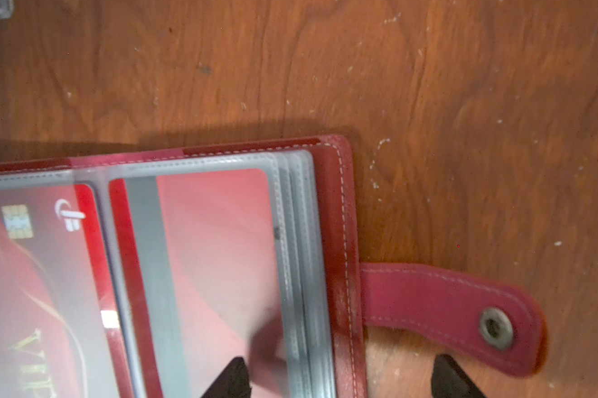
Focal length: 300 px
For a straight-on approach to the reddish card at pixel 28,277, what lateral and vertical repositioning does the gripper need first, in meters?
The planar move that aligns the end effector with the reddish card at pixel 28,277 is 0.106m to the left and 0.018m up.
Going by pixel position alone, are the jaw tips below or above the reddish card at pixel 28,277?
The jaw tips appear below the reddish card at pixel 28,277 in the frame.
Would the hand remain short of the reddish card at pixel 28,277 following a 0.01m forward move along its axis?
Yes.
